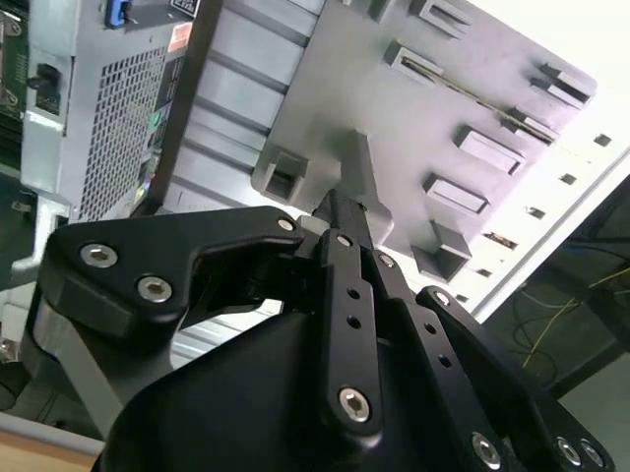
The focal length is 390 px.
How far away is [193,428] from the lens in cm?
5.6

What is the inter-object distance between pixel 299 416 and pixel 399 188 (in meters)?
0.304

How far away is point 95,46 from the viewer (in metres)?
0.164

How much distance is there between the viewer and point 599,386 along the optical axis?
1.668 m

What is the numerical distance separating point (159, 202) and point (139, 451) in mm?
332

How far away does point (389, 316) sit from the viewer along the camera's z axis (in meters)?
0.105

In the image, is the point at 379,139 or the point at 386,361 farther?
the point at 379,139

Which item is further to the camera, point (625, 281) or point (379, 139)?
point (625, 281)

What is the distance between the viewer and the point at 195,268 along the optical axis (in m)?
0.088

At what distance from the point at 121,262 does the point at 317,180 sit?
0.285 m

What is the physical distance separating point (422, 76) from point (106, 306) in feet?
0.896

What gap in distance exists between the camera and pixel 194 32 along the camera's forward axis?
28.0 centimetres

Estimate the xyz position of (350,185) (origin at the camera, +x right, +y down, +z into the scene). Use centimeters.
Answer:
(2.4, -3.1, 25.6)

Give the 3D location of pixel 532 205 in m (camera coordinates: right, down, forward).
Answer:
(0.206, -0.026, 0.364)

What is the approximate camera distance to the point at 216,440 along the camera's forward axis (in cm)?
5.7

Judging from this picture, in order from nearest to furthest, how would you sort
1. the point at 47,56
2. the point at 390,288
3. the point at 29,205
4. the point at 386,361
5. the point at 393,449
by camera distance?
1. the point at 393,449
2. the point at 386,361
3. the point at 390,288
4. the point at 47,56
5. the point at 29,205

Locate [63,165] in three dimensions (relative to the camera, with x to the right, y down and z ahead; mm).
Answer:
(-115, -31, 177)

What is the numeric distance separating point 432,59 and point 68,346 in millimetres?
302

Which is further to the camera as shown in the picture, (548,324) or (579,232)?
(548,324)

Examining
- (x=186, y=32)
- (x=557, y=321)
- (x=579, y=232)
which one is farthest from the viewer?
(x=557, y=321)

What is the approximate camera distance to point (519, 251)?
0.392 meters

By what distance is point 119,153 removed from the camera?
9.72 inches

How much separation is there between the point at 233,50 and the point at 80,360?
0.939ft
